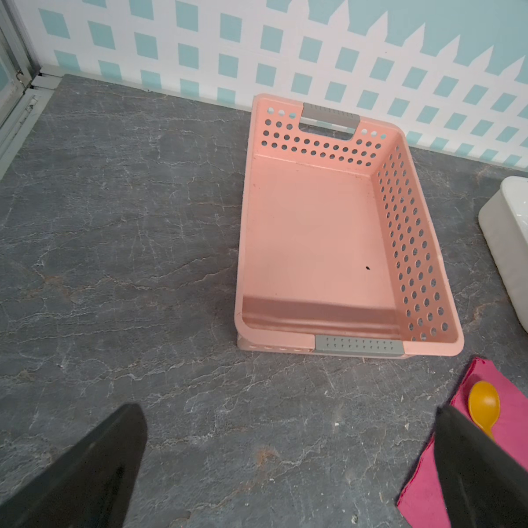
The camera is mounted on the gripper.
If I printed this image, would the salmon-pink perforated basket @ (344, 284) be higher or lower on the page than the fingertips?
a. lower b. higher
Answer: b.
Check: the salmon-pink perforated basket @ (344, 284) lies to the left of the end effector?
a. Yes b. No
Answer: b.
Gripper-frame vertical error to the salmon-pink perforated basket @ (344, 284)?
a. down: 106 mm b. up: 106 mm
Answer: a.
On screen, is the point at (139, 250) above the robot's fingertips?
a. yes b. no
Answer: a.
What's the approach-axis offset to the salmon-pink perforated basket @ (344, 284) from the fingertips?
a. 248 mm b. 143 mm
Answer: a.
